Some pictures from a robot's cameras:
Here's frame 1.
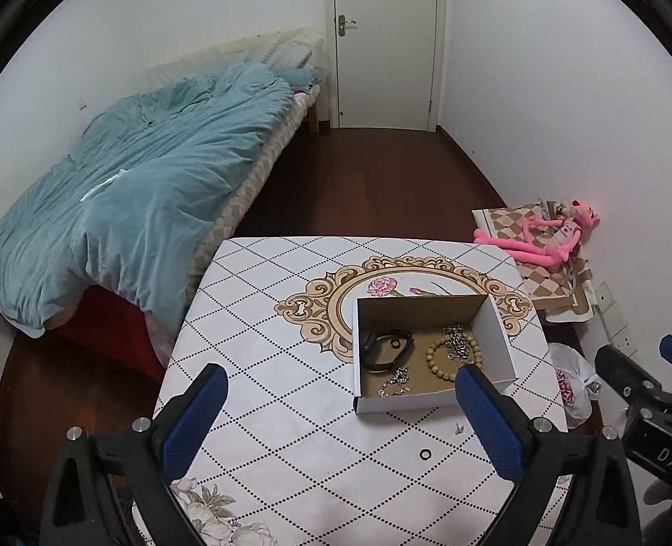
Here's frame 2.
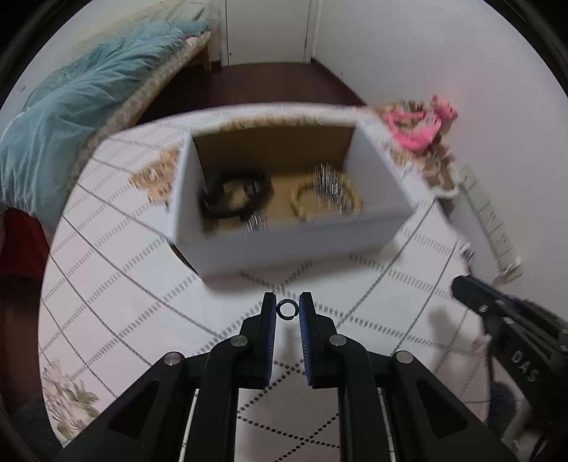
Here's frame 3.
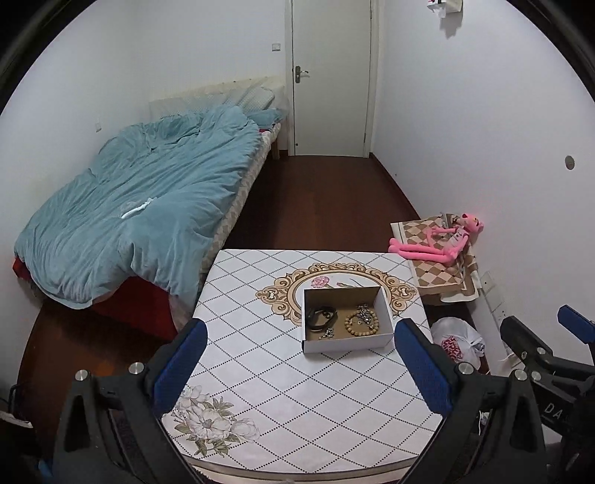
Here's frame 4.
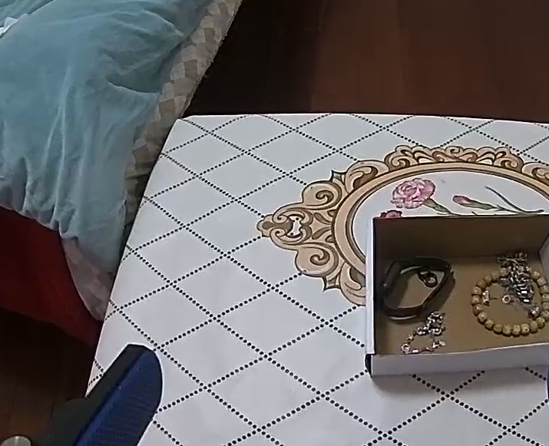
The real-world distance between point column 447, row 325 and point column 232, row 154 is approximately 12 inches.
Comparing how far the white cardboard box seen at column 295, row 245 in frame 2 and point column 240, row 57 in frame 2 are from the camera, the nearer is the white cardboard box seen at column 295, row 245 in frame 2.
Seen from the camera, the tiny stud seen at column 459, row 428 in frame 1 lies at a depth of 11 inches.
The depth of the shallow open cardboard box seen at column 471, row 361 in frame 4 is 13 inches.
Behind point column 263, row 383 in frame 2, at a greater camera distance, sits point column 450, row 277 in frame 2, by 5 inches.
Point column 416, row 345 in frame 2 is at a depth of 6 inches.
